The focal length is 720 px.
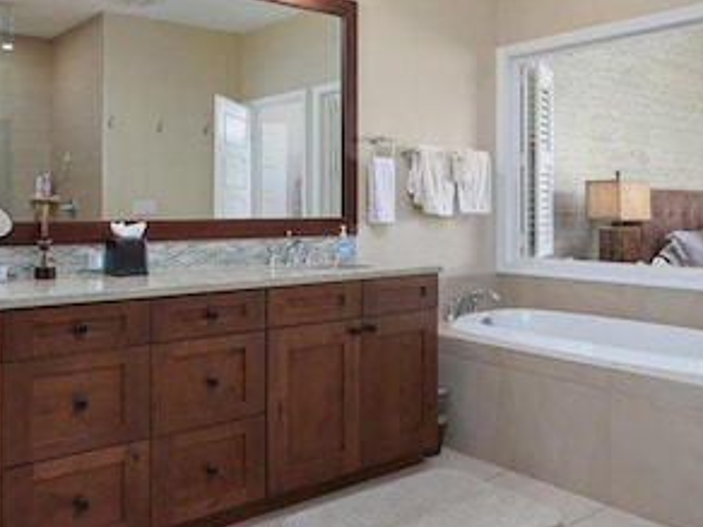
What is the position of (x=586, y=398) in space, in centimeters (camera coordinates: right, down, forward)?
(94, 54, 308)

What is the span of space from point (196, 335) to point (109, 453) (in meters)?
0.46

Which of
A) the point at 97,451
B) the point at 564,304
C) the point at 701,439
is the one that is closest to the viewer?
the point at 97,451

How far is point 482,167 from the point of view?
4.21 metres

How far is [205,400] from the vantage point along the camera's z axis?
8.17 ft

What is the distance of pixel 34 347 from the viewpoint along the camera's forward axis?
6.75 feet

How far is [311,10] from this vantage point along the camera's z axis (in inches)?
133

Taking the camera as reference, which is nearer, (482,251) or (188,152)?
(188,152)

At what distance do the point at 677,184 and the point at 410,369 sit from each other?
2.87 m

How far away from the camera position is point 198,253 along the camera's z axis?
10.0 ft

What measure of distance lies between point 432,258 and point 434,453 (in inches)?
43.6

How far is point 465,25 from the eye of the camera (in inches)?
165

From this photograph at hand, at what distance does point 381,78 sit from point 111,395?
2.25 m

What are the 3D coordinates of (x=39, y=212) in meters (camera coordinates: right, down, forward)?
(-1.16, -0.19, 2.56)

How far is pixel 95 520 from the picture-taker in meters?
2.24

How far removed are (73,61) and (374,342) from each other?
1660 millimetres

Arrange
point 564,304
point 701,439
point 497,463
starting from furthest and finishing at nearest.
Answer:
point 564,304 > point 497,463 > point 701,439

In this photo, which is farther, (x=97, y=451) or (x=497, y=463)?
(x=497, y=463)

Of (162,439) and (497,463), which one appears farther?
(497,463)

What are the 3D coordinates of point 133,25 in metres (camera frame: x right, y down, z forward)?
(-0.90, -0.99, 2.81)

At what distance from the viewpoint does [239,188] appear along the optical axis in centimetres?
319

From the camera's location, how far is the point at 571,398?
3.13 m

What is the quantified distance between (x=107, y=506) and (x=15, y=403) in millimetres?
474
